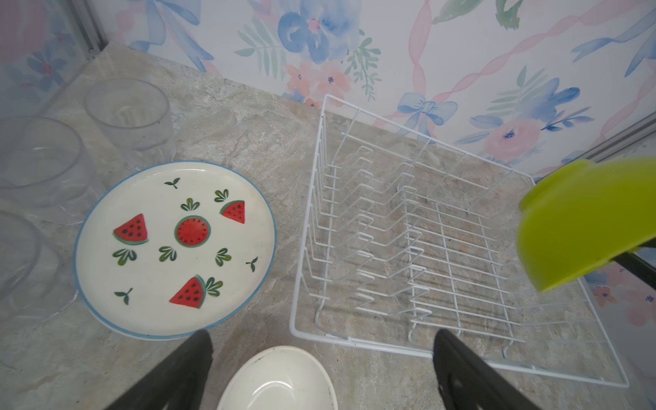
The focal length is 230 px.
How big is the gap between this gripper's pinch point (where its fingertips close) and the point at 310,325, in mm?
241

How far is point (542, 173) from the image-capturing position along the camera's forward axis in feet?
2.34

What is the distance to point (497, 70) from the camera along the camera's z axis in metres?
0.48

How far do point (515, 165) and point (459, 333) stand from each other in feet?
1.88

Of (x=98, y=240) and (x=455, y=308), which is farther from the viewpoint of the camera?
(x=455, y=308)

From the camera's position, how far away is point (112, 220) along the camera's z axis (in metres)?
0.27

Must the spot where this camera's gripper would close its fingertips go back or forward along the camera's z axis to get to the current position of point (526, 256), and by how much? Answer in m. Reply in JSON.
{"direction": "forward", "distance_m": 0.077}

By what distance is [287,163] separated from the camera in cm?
43.1

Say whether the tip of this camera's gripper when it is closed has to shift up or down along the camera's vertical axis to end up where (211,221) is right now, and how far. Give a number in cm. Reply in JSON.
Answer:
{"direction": "up", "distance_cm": 3.7}

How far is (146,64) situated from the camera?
43.0cm

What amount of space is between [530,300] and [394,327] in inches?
13.23

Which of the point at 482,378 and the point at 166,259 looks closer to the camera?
the point at 482,378

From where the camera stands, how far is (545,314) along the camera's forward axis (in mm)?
463

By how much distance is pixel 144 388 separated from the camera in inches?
2.52

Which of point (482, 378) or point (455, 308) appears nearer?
point (482, 378)

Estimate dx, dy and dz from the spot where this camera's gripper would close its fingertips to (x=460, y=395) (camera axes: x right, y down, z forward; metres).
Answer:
(0.048, 0.008, -0.016)

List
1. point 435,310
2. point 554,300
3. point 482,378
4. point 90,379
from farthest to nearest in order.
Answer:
point 554,300 → point 435,310 → point 90,379 → point 482,378

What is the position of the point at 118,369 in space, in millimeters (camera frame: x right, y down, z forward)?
(-211, 153, 236)

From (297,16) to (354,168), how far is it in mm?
279

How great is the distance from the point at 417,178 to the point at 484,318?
0.29 metres

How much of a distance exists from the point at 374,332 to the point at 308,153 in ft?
1.04

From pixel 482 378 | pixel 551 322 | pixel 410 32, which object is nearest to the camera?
pixel 482 378

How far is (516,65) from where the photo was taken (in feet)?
1.54

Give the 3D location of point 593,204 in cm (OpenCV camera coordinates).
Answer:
(16.1, -0.4, 13.6)

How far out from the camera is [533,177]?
0.73 meters

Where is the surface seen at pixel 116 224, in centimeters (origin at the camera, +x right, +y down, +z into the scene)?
(-23.9, 1.5, 26.6)

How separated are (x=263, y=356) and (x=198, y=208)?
189mm
